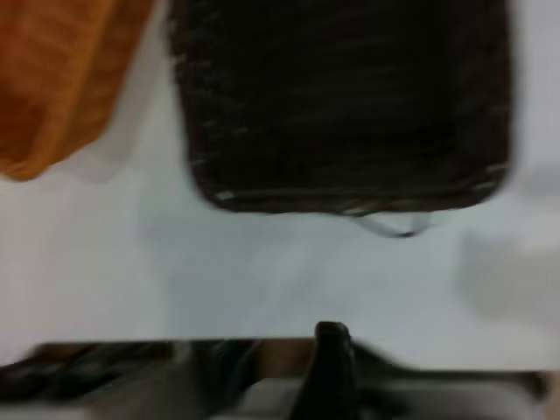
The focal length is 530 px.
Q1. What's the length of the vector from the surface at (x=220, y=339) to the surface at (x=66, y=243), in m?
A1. About 0.184 m apart.

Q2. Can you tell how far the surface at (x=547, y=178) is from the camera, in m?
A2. 0.354 m from the camera.

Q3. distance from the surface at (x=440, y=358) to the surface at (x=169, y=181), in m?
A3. It's about 0.264 m.

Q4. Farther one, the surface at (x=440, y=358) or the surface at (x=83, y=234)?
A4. The surface at (x=83, y=234) is more distant.

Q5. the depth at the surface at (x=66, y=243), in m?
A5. The depth is 0.520 m.

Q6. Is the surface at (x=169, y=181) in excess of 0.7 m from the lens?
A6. No.

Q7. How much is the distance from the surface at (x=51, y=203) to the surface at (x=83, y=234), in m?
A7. Around 0.048 m, point to point.

